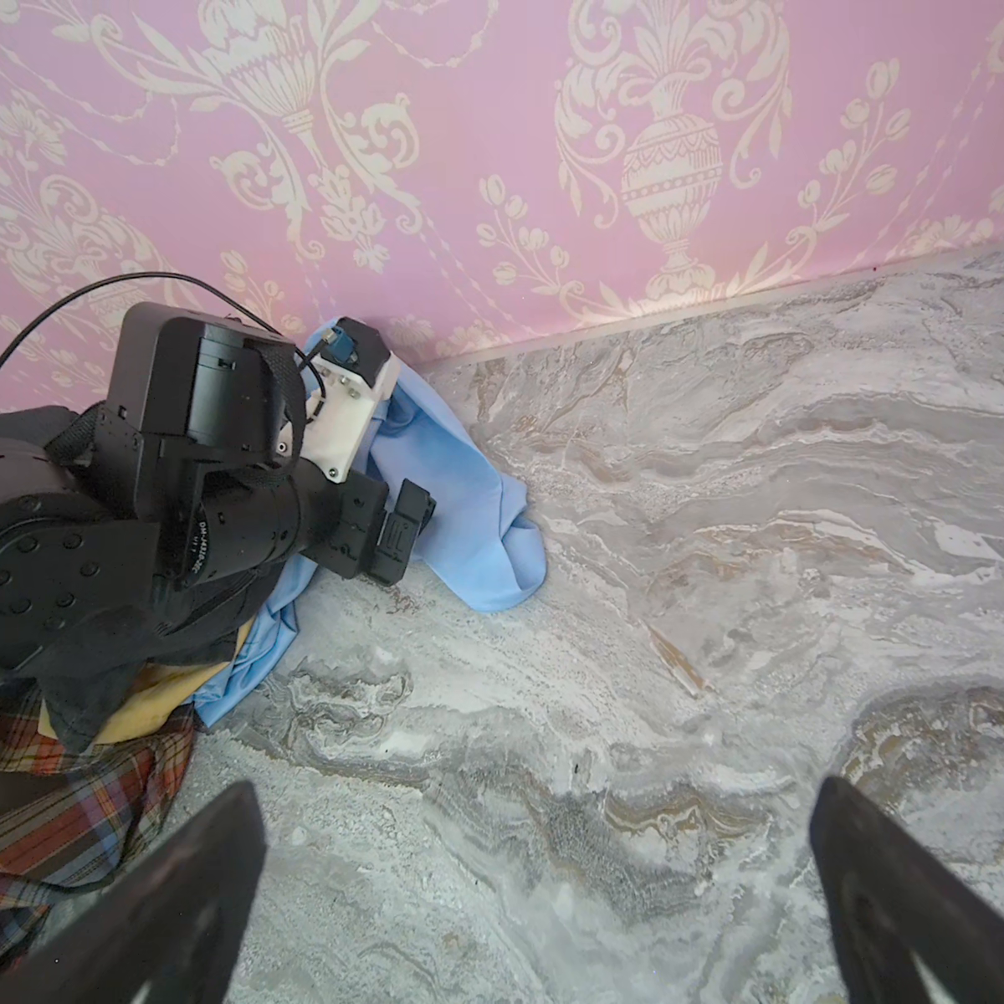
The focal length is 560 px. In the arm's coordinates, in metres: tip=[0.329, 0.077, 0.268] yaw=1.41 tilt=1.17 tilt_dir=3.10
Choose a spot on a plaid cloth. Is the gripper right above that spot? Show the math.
Plaid cloth: pixel (44, 817)
Spot straight below the gripper: (665, 921)
Offset right in the picture ≈ -0.376 m
Offset up in the picture ≈ 0.057 m
Picture right, in the arm's axes = (cos(yaw), sin(yaw)) = (cos(1.41), sin(1.41)) = (0.160, 0.987)
Picture up, in the arm's axes = (-sin(yaw), cos(yaw)) = (-0.987, 0.160)
Move = offset right × picture right + offset up × picture up = -0.376 × (0.160, 0.987) + 0.057 × (-0.987, 0.160) = (-0.116, -0.362) m
Goal = tip + move = (0.329, 0.077) + (-0.116, -0.362) = (0.213, -0.285) m
Length of the move = √((-0.116)² + (-0.362)²) = 0.380 m
Lined up (within 0.02 m)? 0.380 ≥ 0.02, so no
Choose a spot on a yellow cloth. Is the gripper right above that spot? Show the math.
Yellow cloth: pixel (161, 688)
Spot straight below the gripper: (665, 921)
Offset right in the picture ≈ -0.326 m
Offset up in the picture ≈ 0.130 m
Picture right, in the arm's axes = (cos(yaw), sin(yaw)) = (cos(1.41), sin(1.41)) = (0.160, 0.987)
Picture up, in the arm's axes = (-sin(yaw), cos(yaw)) = (-0.987, 0.160)
Move = offset right × picture right + offset up × picture up = -0.326 × (0.160, 0.987) + 0.130 × (-0.987, 0.160) = (-0.180, -0.301) m
Goal = tip + move = (0.329, 0.077) + (-0.180, -0.301) = (0.149, -0.224) m
Length of the move = √((-0.180)² + (-0.301)²) = 0.351 m
Lined up (within 0.02 m)? 0.351 ≥ 0.02, so no
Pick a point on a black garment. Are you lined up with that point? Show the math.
Black garment: pixel (184, 642)
Spot straight below the gripper: (665, 921)
Offset right in the picture ≈ -0.230 m
Offset up in the picture ≈ 0.115 m
Picture right, in the arm's axes = (cos(yaw), sin(yaw)) = (cos(1.41), sin(1.41)) = (0.160, 0.987)
Picture up, in the arm's axes = (-sin(yaw), cos(yaw)) = (-0.987, 0.160)
Move = offset right × picture right + offset up × picture up = -0.230 × (0.160, 0.987) + 0.115 × (-0.987, 0.160) = (-0.150, -0.209) m
Goal = tip + move = (0.329, 0.077) + (-0.150, -0.209) = (0.179, -0.132) m
Length of the move = √((-0.150)² + (-0.209)²) = 0.257 m
Lined up (within 0.02 m)? 0.257 ≥ 0.02, so no
